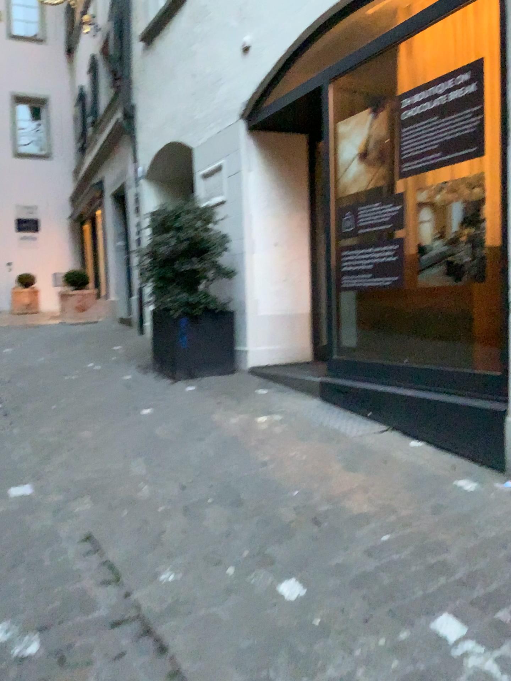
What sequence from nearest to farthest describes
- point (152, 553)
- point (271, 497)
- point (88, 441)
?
point (152, 553)
point (271, 497)
point (88, 441)

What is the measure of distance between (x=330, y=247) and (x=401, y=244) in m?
0.80

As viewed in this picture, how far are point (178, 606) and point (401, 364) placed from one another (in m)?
2.27

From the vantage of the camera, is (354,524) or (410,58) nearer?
(354,524)

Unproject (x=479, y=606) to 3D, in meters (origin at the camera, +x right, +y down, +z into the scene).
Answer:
(0.76, 0.92, 1.90)

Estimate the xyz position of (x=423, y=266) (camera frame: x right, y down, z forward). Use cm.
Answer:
(106, -42, 356)

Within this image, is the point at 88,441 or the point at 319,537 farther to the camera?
the point at 88,441

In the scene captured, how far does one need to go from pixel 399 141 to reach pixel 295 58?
1.52m

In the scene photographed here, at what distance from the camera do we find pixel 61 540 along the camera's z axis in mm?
2301

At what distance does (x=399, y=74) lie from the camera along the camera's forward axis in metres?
3.54

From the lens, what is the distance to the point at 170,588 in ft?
6.57

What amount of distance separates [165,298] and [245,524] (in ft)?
9.51

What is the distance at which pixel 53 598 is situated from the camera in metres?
1.92

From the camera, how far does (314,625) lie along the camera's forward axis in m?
1.80

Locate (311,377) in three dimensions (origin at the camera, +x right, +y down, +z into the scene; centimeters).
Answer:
(47, 37, 468)

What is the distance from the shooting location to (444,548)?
2244 mm

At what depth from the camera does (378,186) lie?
382 cm

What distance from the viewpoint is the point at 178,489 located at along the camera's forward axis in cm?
277

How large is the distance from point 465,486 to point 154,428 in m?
1.90

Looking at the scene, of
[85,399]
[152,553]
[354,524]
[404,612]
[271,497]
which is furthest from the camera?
[85,399]

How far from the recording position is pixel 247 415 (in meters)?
3.88

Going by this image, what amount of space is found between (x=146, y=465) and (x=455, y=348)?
196 cm

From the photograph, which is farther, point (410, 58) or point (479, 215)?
point (410, 58)
